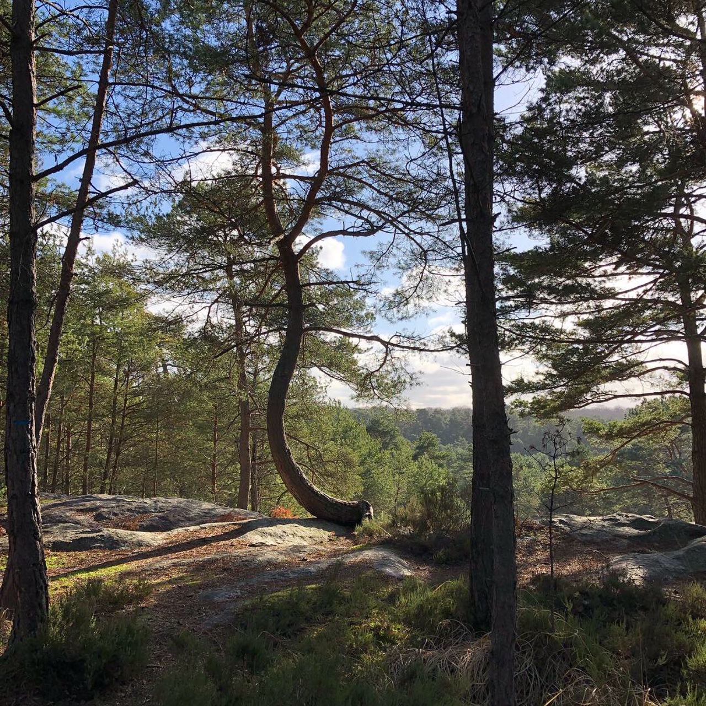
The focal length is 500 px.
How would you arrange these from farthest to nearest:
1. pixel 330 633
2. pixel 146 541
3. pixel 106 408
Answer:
pixel 106 408
pixel 146 541
pixel 330 633

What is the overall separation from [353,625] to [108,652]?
2.11 meters

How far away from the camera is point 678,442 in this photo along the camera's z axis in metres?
27.9

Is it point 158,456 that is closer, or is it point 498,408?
point 498,408

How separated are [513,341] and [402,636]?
6.92 m

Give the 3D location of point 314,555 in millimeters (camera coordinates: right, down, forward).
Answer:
(-604, 3192, 7855)

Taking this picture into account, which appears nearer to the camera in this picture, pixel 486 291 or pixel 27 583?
pixel 486 291

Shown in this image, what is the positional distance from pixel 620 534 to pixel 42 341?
51.6ft

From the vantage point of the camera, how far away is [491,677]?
109 inches

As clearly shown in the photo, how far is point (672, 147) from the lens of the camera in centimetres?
758

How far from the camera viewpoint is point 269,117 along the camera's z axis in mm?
8500

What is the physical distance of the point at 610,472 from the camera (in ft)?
47.5

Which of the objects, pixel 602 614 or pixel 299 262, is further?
pixel 299 262

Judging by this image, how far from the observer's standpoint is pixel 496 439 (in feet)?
9.42

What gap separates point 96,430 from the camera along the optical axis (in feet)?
70.1

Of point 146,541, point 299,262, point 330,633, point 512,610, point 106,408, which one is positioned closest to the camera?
point 512,610

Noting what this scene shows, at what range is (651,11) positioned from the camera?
709 cm

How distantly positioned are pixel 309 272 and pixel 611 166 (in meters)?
6.70

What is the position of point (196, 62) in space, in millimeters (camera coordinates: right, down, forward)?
(-1962, -3638, 6238)

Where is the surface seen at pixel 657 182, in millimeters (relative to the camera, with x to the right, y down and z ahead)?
(4597, -2580, 7539)

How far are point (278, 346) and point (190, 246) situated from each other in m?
4.21

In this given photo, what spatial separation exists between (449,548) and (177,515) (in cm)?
580

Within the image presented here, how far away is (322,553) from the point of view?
8.09 m
